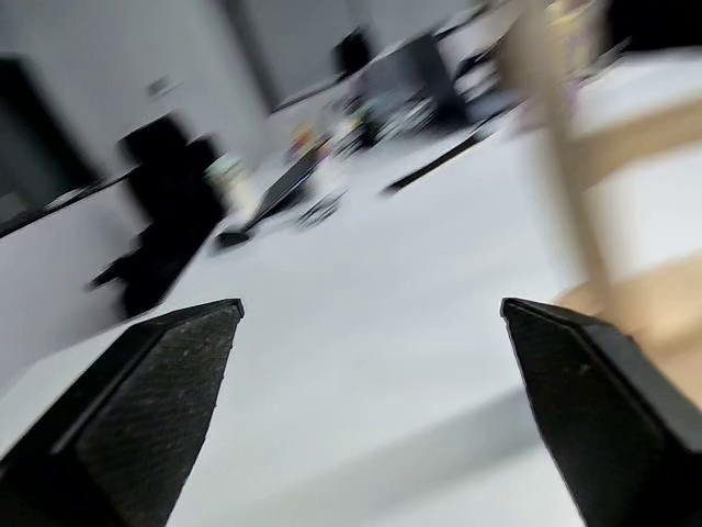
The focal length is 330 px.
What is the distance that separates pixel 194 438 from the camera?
0.238ft

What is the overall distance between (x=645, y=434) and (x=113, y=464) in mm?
81

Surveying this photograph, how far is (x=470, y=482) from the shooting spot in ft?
0.640

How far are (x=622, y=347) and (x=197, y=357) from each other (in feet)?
0.284

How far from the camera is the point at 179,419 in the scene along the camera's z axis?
2.68 inches

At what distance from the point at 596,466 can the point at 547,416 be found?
1.6 centimetres

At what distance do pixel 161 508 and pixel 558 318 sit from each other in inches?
3.42

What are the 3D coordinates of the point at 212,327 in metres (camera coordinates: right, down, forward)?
(-0.037, 0.011, 0.082)

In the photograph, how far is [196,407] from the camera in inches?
2.91

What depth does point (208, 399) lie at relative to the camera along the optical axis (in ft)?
0.258

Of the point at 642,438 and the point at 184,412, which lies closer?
the point at 642,438

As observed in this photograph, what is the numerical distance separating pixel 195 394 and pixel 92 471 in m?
0.026

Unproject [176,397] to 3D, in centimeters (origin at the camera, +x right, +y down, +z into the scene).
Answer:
(-3.7, 2.3, 6.7)

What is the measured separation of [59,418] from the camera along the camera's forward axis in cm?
4.8

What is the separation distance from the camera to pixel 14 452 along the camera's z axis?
4.3 centimetres

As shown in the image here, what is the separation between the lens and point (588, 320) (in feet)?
0.235

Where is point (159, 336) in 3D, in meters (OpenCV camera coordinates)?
(-0.040, 0.010, 0.066)

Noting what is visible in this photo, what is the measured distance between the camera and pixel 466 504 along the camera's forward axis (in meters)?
0.186
